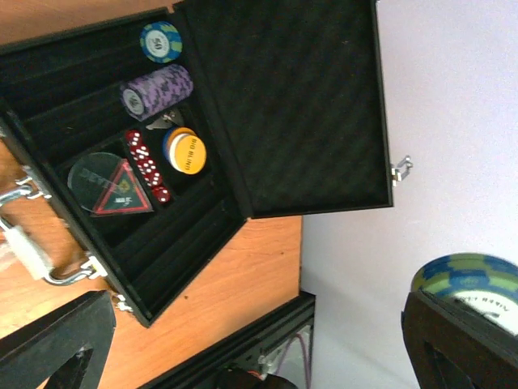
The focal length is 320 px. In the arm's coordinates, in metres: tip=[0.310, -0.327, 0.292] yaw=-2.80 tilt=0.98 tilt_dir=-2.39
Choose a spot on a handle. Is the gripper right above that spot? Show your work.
Handle: at (32, 252)
Going straight down, the gripper lands: left of the picture
Gap right in the picture: about 0.026 m
Gap up in the picture: about -0.031 m
Picture right, in the arm's axes = (cos(yaw), sin(yaw)) = (cos(-2.80), sin(-2.80)) = (-0.942, -0.335)
Picture up, in the arm's axes = (-sin(yaw), cos(yaw)) = (0.335, -0.942)
Move = gap right * picture right + gap up * picture up = 0.026 * (-0.942, -0.335) + (-0.031) * (0.335, -0.942) = (-0.035, 0.020) m
Goal = tip + move = (0.310, -0.327) + (-0.035, 0.020) = (0.275, -0.307) m
Length of the move = sqrt((-0.035)^2 + 0.020^2) = 0.040 m
Lined up (within 0.02 m)? 0.040 >= 0.02, so no
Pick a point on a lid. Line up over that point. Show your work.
Lid: at (291, 106)
Going straight down, the gripper lands: left of the picture
Gap right in the picture: about 0.266 m
Gap up in the picture: about 0.116 m
Picture right, in the arm's axes = (cos(yaw), sin(yaw)) = (cos(-2.80), sin(-2.80)) = (-0.942, -0.335)
Picture up, in the arm's axes = (-sin(yaw), cos(yaw)) = (0.335, -0.942)
Move = gap right * picture right + gap up * picture up = 0.266 * (-0.942, -0.335) + 0.116 * (0.335, -0.942) = (-0.212, -0.198) m
Goal = tip + move = (0.310, -0.327) + (-0.212, -0.198) = (0.098, -0.525) m
Length of the move = sqrt((-0.212)^2 + (-0.198)^2) = 0.290 m
Lined up before the move (within 0.02 m)? 0.290 >= 0.02, so no
